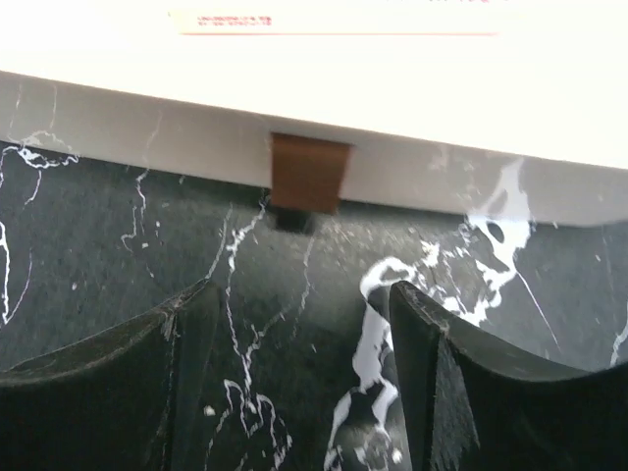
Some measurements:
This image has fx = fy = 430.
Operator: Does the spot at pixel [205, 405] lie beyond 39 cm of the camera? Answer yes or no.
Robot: no
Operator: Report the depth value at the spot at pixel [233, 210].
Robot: 16.4 cm
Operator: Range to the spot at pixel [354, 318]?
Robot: 16.3 cm
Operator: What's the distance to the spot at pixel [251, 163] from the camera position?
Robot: 13.3 cm
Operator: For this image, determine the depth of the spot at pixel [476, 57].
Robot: 17.2 cm
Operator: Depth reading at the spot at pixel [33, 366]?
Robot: 7.5 cm
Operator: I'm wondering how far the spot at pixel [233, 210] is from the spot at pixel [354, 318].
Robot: 6.2 cm
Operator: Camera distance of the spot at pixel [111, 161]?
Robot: 16.1 cm
